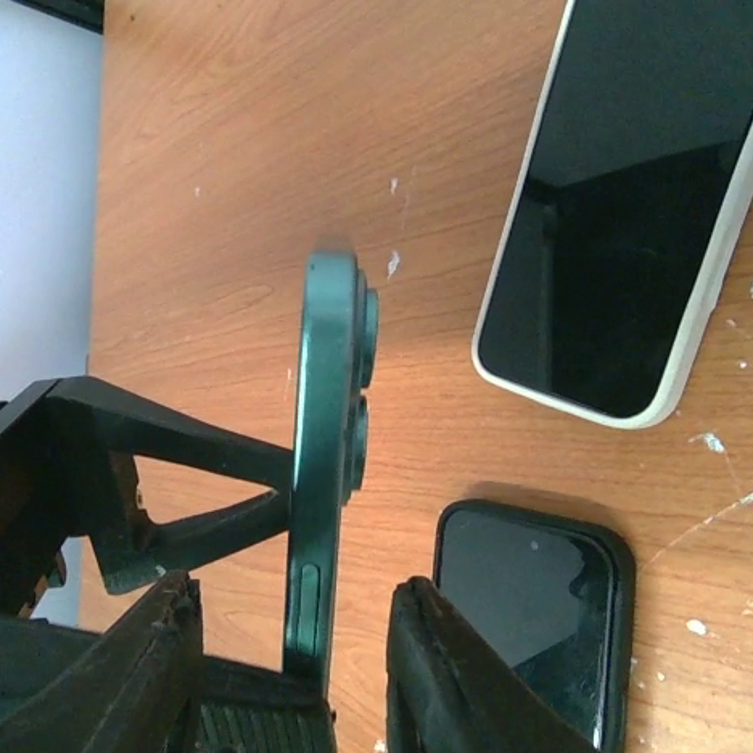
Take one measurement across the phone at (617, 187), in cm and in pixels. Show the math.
Real size ≈ 7.6 cm
Opposite edges: (524, 161), (742, 223)
Apparent size = √((742 − 524)² + (223 − 161)²) = 227 px
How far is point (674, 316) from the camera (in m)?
0.185
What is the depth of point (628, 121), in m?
0.200
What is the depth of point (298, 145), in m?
0.365
